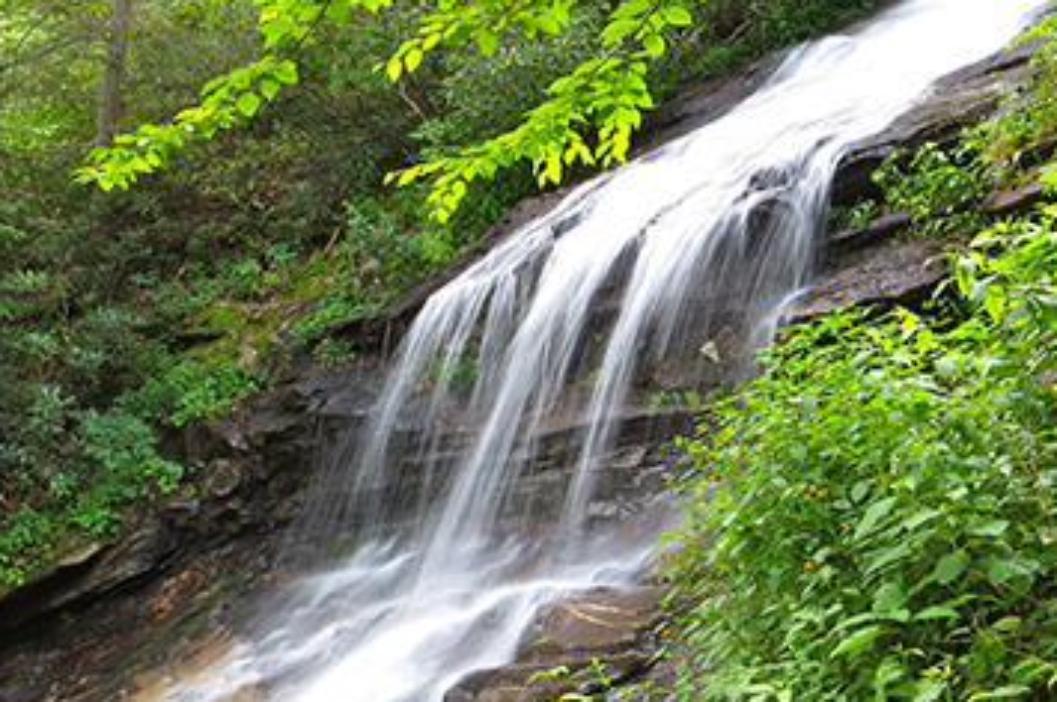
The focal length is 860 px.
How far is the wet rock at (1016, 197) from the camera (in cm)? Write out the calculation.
Edge pixels: (980, 209), (1043, 193)
Actual size ≈ 35.6 cm
Size in the image = √((1043 − 980)² + (209 − 193)²) = 65 px
Depth = focal length × actual size / size in the image = 860 × 35.6 / 65 = 471.0 cm
